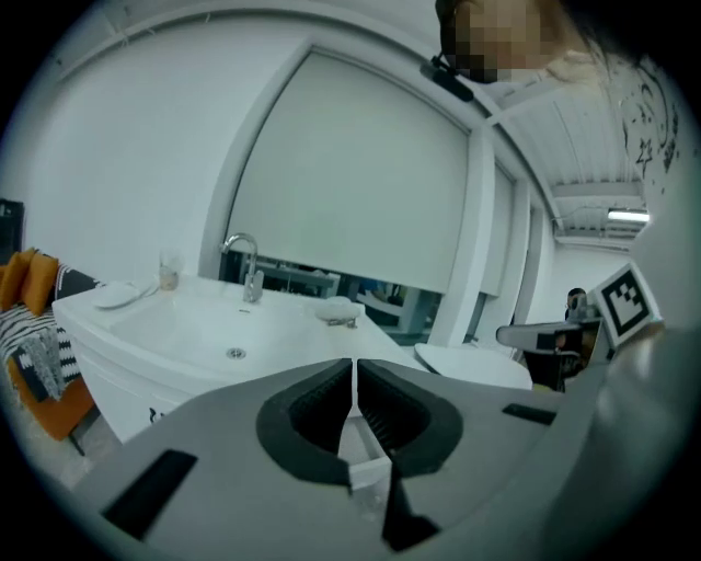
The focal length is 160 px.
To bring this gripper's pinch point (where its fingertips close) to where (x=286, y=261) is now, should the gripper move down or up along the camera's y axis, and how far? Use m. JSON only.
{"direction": "up", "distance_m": 0.145}

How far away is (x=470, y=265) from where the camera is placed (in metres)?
1.101

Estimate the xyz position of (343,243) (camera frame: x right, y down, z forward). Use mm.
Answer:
(-51, -196, 914)

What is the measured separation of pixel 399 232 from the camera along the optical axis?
1.016 meters

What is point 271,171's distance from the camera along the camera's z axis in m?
0.720

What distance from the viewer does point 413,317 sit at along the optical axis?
1.589m

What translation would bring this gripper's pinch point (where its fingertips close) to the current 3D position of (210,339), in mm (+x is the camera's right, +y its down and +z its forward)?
(-383, 108, 234)

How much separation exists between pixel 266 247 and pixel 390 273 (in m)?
0.745

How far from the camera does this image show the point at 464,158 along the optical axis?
1111 millimetres

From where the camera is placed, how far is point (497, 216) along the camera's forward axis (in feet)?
4.666

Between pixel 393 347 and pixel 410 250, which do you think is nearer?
pixel 393 347

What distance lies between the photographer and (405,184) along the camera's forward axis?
97.1 centimetres

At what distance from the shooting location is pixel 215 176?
0.504m

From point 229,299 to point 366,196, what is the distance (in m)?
0.865

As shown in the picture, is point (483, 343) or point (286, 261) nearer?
point (286, 261)

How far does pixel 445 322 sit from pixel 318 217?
1215 millimetres

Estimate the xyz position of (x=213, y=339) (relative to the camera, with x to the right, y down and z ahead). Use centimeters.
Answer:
(-37.1, 16.2, 34.8)

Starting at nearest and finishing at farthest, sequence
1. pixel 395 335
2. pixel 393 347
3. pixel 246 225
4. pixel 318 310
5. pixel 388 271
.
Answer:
pixel 393 347 < pixel 318 310 < pixel 246 225 < pixel 388 271 < pixel 395 335

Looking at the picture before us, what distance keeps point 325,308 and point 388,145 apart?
3.500 ft

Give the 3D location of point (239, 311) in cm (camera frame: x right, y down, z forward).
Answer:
(-40.2, 11.8, 51.5)

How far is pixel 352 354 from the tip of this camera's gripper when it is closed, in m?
0.369

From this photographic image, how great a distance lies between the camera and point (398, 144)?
905 millimetres

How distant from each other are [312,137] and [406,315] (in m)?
1.688

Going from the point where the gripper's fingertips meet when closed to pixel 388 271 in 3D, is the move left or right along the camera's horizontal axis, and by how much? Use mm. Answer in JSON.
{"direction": "right", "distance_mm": 220}

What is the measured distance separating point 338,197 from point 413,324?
1384mm

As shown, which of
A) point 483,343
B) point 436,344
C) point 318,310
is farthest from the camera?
point 483,343

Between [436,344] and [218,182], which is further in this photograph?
[436,344]
